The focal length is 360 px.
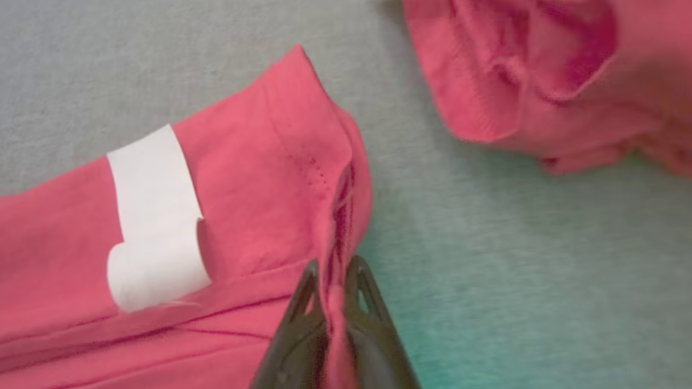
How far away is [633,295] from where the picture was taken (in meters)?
0.12

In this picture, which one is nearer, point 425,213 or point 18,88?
point 425,213

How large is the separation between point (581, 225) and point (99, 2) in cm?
26.3

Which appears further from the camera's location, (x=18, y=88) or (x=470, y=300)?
(x=18, y=88)

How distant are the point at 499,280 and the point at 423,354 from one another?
36mm

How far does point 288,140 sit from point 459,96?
2.45 inches

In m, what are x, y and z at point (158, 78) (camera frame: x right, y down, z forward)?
(-0.085, -0.053, 0.167)

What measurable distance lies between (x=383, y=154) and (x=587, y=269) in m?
0.08

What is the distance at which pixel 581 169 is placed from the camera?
13.8 cm

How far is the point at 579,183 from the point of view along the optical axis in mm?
135

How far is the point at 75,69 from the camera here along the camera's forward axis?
0.17 m

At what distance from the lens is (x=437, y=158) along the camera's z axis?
0.14 meters

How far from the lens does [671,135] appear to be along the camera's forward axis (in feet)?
0.41

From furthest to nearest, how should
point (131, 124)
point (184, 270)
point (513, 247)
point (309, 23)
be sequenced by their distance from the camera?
point (309, 23) > point (131, 124) > point (513, 247) > point (184, 270)

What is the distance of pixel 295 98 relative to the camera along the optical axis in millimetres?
123

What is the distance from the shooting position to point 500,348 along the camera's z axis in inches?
4.28

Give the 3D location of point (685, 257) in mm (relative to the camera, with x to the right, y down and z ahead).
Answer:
(117, 21, 122)

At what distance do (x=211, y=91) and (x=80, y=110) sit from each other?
6.0 cm

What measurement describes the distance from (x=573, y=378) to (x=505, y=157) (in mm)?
79

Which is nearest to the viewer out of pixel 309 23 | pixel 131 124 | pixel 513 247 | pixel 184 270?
pixel 184 270

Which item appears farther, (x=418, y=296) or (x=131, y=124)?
(x=131, y=124)

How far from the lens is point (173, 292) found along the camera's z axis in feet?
0.33

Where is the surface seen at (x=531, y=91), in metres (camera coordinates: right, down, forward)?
(0.054, -0.030, 0.110)
